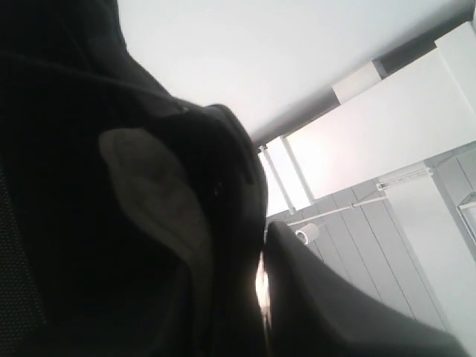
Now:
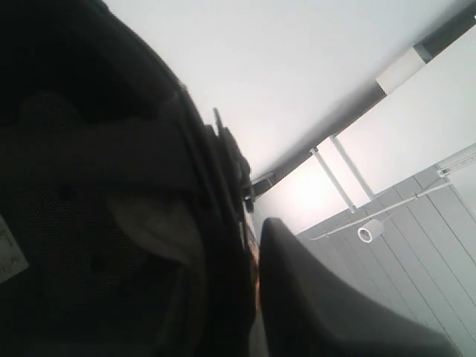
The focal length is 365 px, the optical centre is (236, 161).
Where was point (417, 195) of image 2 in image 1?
[353, 205]
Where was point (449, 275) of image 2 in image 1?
[370, 283]
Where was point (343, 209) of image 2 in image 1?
[284, 209]
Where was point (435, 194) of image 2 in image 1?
[368, 206]
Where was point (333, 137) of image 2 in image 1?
[283, 138]
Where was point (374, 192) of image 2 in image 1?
[315, 197]
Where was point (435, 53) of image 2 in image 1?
[391, 71]
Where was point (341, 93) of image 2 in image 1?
[298, 95]
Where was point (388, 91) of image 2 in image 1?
[342, 100]
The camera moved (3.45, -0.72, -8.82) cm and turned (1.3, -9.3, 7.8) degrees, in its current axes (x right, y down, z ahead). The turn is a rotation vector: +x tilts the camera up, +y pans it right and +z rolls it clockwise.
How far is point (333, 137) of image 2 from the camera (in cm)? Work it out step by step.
In image 1: (283, 138)
Lens distortion: small
With the camera's turn undone = (283, 138) rotated by (-1.3, 9.3, -7.8) degrees = (342, 135)
Shift in x = 342 - 333 = 9 px, too small to triangulate
Estimated depth ≈ 248.2 cm
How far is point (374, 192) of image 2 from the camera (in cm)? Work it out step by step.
In image 1: (315, 197)
Lens distortion: small
With the camera's turn undone = (315, 197) rotated by (-1.3, 9.3, -7.8) degrees = (385, 192)
Shift in x = 385 - 374 = 11 px
Pixels from centre = 385 - 236 = 149 px
Depth = (focal length * move right - pixels from centre * move ahead) / shift = (365 * 3.45 - 149 * (-8.82)) / 11 = (1259.25 - (-1314.18)) / 11 = 2573.43 / 11 = 233.9 cm
